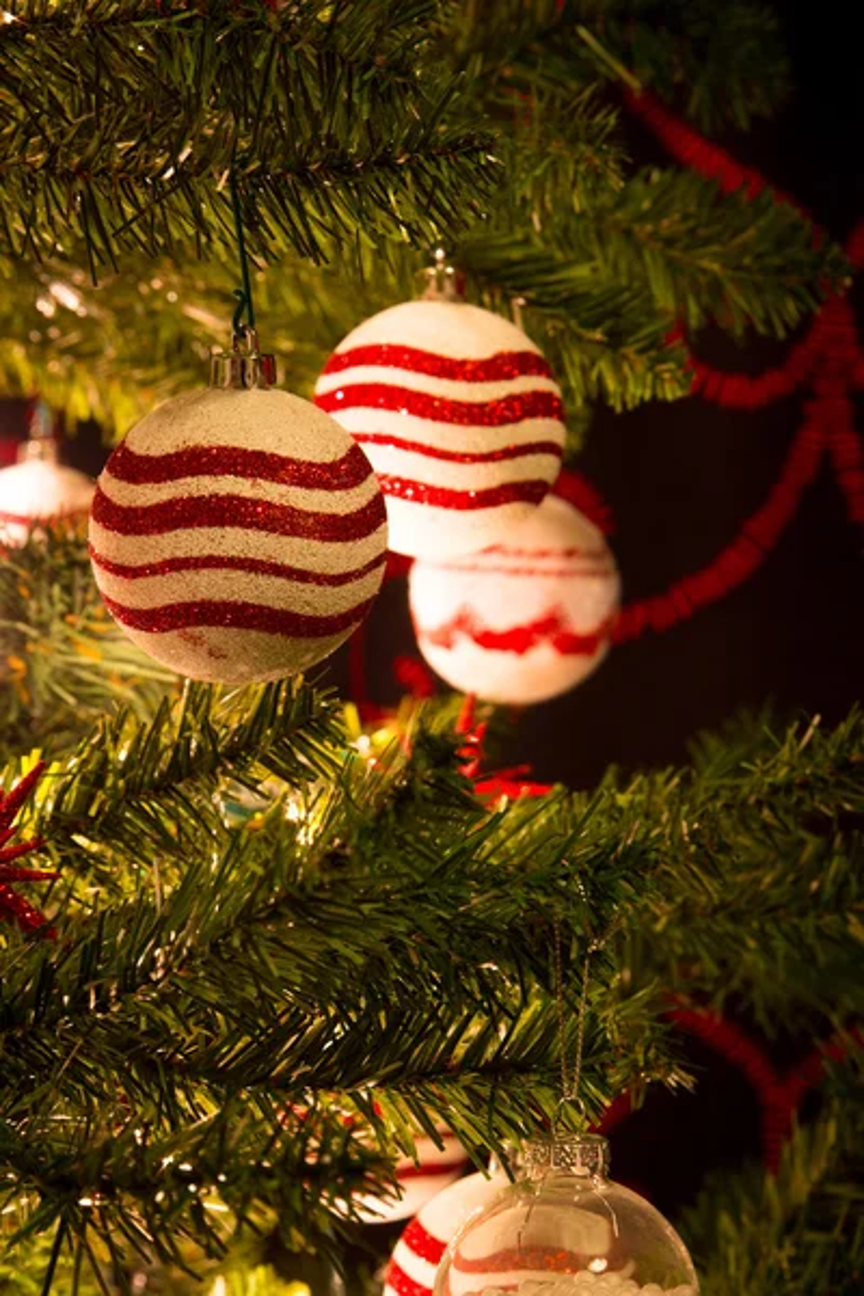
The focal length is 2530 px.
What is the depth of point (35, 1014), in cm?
60.1
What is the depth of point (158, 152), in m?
0.651
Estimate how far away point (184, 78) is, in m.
0.644
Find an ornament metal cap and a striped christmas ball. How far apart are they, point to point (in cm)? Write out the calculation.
Ornament metal cap: pixel (567, 1154), depth ≈ 66.6 cm
Striped christmas ball: pixel (238, 534), depth ≈ 64.3 cm
Offset across the image ≈ 18.3 cm
Depth offset = 66.6 - 64.3 = 2.3 cm
Distance = sqrt(offset across the image^2 + depth offset^2) = sqrt(18.3^2 + 2.3^2) = 18.4 cm
